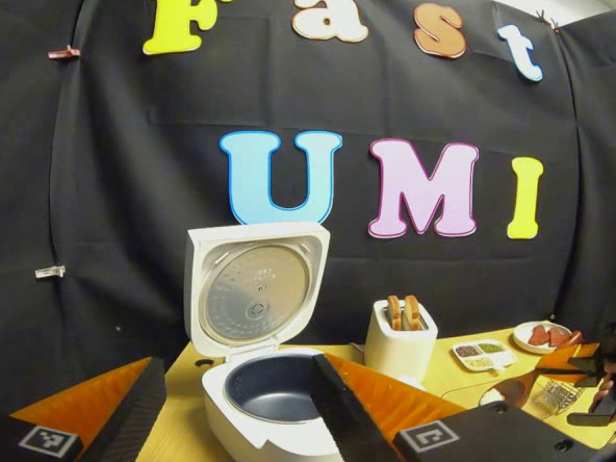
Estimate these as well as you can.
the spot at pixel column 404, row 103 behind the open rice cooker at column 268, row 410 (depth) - 0.393 metres
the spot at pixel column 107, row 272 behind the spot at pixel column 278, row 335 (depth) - 0.254 metres
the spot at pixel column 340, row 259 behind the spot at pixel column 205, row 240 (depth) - 0.521 metres
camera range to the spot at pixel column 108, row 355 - 0.846 metres
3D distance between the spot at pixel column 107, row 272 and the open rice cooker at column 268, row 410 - 0.642 metres
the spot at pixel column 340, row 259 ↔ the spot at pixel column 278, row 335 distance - 0.411 metres
